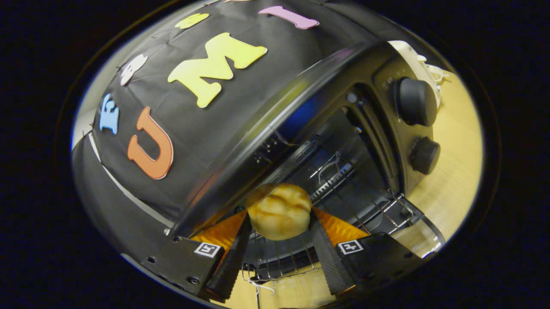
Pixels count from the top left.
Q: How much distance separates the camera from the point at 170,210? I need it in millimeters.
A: 505 mm
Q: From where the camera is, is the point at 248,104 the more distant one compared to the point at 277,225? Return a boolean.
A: True
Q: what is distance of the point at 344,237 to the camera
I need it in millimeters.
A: 81 mm
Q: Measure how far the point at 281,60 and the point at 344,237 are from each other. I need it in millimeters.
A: 527 mm
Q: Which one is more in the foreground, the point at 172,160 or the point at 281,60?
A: The point at 281,60
